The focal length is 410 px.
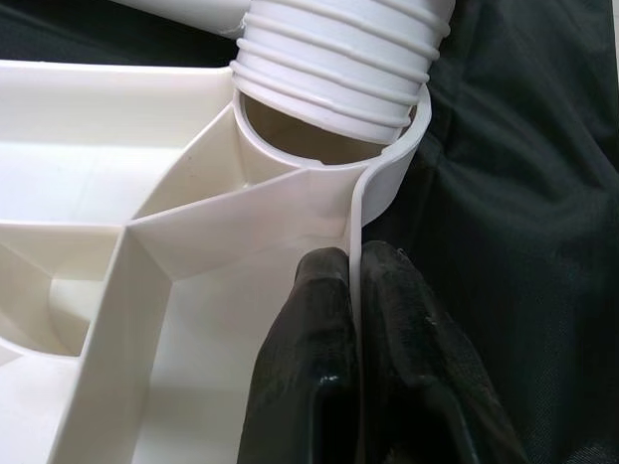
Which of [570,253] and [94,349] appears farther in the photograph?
[570,253]

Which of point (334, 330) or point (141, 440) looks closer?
point (334, 330)

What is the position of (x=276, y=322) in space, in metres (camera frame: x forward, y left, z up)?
(0.071, 0.006, -0.016)

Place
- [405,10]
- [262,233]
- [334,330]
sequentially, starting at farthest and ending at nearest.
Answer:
[262,233] → [405,10] → [334,330]

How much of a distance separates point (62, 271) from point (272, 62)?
0.093 meters

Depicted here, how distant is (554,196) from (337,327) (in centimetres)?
11.9

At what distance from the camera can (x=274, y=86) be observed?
3.82 inches

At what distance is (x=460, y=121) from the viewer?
0.162m

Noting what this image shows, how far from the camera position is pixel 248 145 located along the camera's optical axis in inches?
4.53

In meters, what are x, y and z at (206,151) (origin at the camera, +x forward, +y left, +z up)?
(0.129, 0.032, 0.025)

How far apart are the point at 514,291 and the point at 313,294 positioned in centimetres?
8.3

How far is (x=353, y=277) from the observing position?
0.264 ft

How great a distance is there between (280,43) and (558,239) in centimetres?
10.6

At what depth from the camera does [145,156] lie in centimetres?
16.0

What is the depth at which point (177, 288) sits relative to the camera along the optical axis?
0.128 m

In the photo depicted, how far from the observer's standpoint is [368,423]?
63mm

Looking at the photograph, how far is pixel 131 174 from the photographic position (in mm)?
157

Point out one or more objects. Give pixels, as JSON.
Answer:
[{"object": "corner socket", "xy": [332, 151]}]
